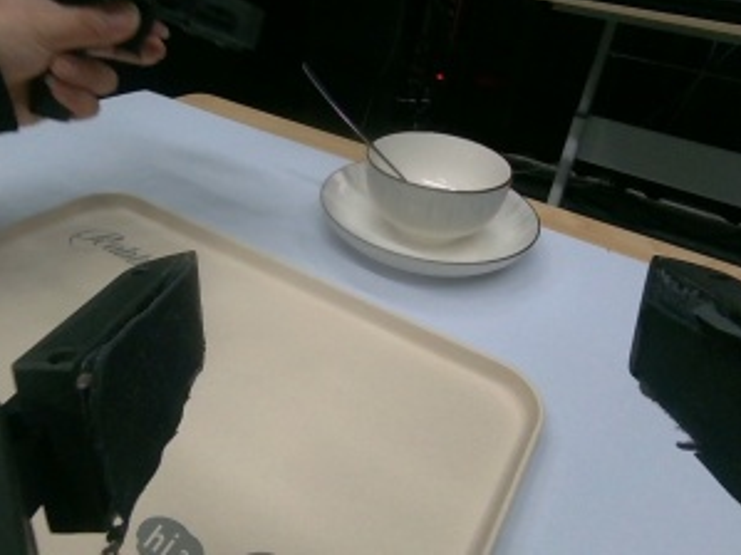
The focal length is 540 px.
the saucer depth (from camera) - 422 mm
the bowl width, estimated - 105 mm
